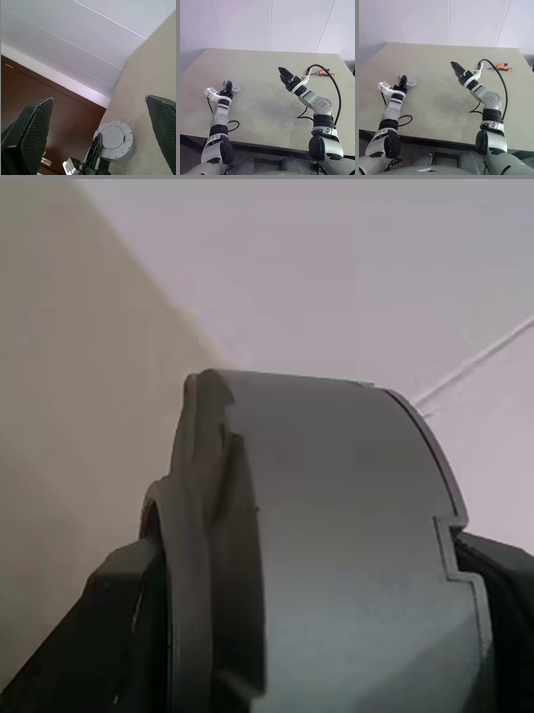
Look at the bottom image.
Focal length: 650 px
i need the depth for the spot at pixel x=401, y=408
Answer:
approximately 10.2 centimeters
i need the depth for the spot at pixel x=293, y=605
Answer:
approximately 6.8 centimeters
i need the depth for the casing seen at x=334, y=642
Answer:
approximately 6.8 centimeters
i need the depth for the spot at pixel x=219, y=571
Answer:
approximately 7.8 centimeters
